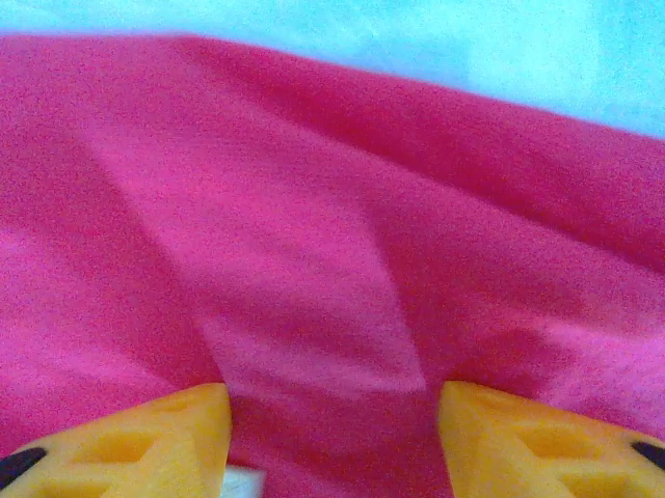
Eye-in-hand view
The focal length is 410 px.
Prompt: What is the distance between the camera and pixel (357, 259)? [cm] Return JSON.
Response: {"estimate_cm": 8.3}

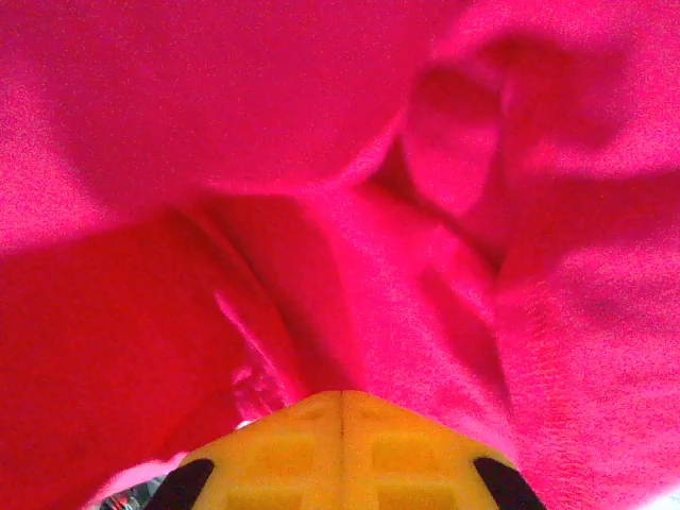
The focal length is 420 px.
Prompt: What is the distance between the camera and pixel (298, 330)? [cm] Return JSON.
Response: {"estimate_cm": 18.5}

